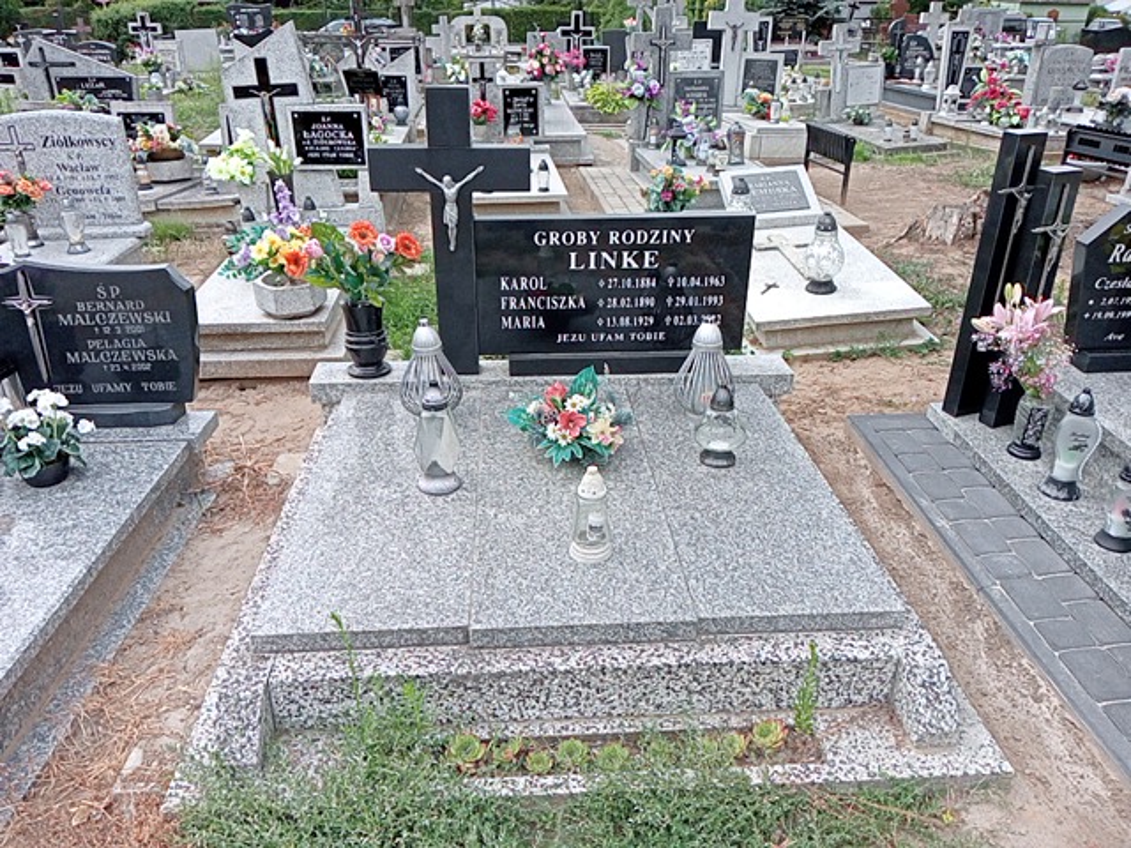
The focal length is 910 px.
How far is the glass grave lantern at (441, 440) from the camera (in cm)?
268.3
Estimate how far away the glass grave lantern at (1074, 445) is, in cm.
294.5
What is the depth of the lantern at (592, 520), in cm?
237.0
